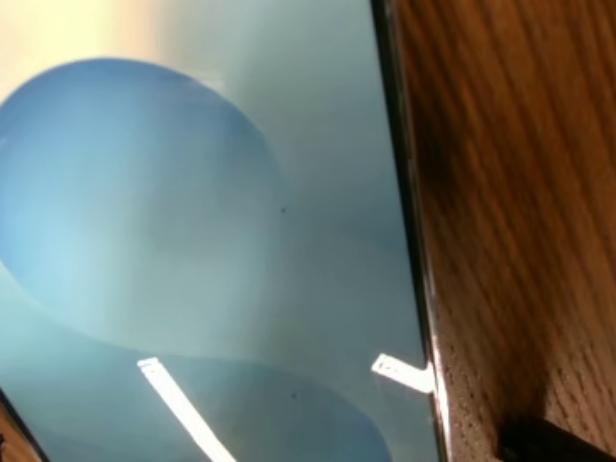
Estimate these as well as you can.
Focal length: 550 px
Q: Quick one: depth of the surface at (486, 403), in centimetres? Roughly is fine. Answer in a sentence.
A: It's 9 centimeters away.
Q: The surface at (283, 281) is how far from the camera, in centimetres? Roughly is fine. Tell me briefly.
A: Approximately 8 centimeters.
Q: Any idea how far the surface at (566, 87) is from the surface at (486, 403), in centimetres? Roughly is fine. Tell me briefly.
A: Roughly 5 centimeters in a straight line.
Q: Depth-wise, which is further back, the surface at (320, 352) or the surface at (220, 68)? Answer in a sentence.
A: That would be the surface at (320, 352).
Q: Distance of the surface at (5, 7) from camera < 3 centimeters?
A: No.
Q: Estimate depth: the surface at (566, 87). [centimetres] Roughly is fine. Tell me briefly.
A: 7 centimeters from the camera.
